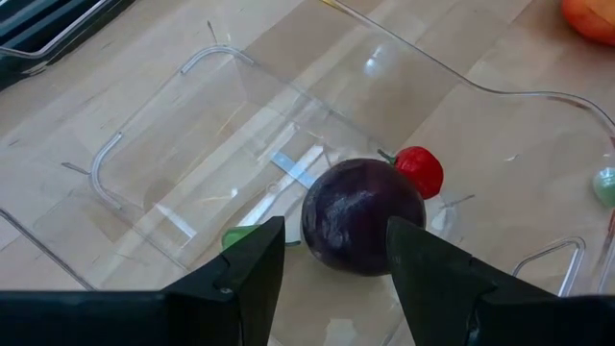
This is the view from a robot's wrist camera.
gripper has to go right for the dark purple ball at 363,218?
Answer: yep
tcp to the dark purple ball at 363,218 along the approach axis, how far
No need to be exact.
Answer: roughly 0.04 m
